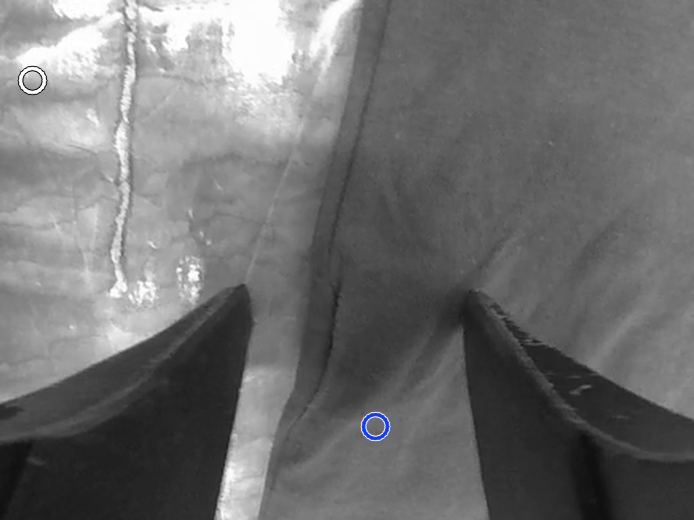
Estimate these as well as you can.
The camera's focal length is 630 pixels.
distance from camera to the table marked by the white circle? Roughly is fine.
14 cm
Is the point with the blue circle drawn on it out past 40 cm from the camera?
No
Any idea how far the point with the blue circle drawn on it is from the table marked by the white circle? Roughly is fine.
12 cm
